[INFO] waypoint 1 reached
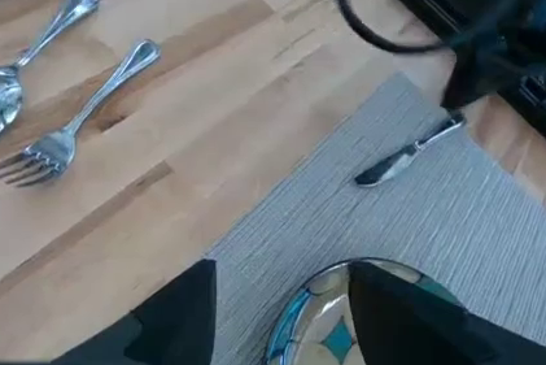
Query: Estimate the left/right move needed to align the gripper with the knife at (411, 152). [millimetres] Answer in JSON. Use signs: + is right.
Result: {"right_mm": 158}
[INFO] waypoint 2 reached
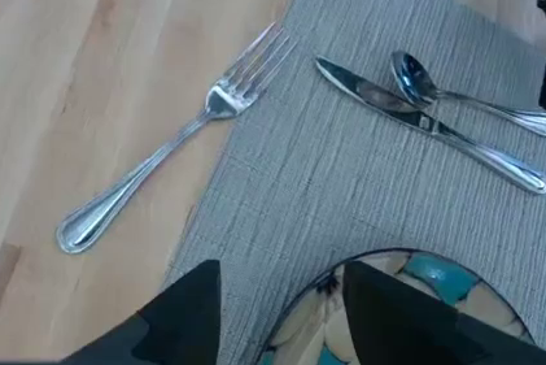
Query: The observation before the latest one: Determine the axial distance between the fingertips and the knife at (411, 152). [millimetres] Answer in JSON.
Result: {"estimate_mm": 340}
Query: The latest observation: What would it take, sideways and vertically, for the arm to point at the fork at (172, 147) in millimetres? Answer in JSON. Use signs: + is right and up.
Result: {"right_mm": -61, "up_mm": 0}
